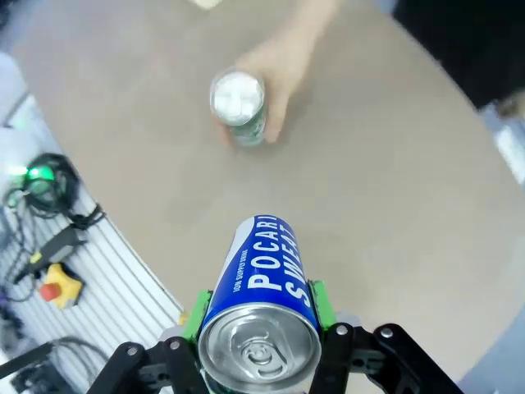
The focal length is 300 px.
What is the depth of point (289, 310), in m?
0.113
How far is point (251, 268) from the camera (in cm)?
14.5
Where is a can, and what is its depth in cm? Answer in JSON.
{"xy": [259, 344], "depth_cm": 11.6}
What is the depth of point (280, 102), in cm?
32.4
